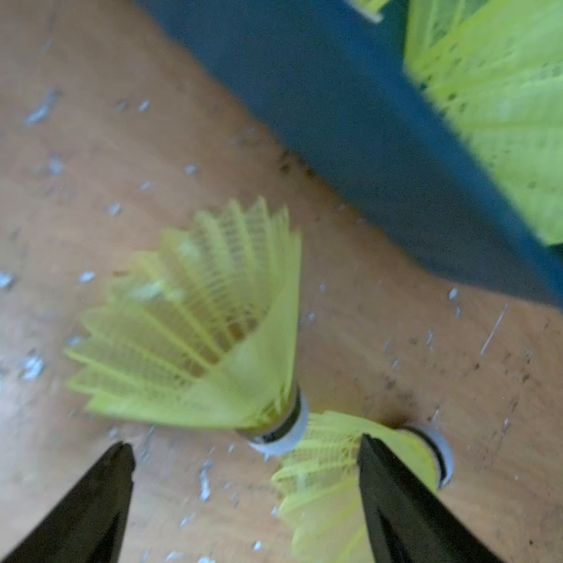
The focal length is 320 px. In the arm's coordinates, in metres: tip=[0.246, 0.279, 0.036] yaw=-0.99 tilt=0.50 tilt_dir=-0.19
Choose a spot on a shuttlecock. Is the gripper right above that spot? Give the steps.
Shuttlecock: pixel (187, 354)
Going straight down, the gripper lands at: (213, 417)
Error right in the image ≈ -0.010 m
Error up in the image ≈ 0.023 m
Image right, in the arm's axes = (cos(yaw), sin(yaw)) = (cos(-0.99), sin(-0.99)) = (0.549, -0.836)
Image up, in the arm's axes = (-sin(yaw), cos(yaw)) = (0.836, 0.549)
Move = error right × image right + error up × image up = -0.010 × (0.549, -0.836) + 0.023 × (0.836, 0.549) = (0.014, 0.021) m
Target = tip + move = (0.246, 0.279) + (0.014, 0.021) = (0.260, 0.300) m
Distance to move = √(0.014² + 0.021²) = 0.025 m
Lined up (within 0.02 m)? 0.025 ≥ 0.02, so no
